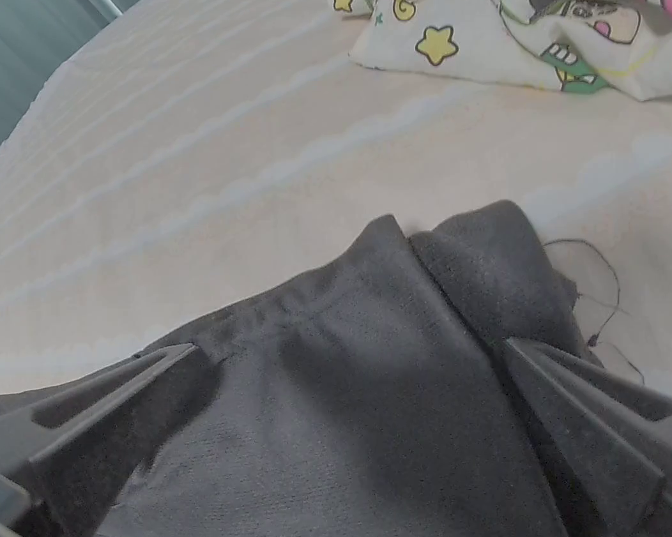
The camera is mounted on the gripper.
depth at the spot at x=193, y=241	18.9cm
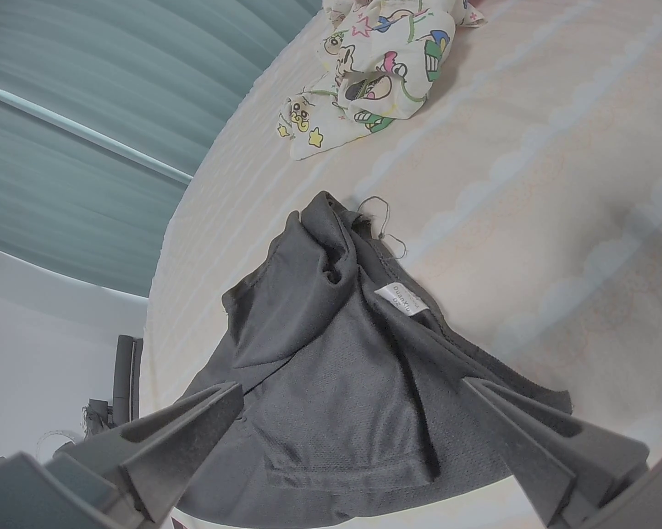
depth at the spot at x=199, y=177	97.3cm
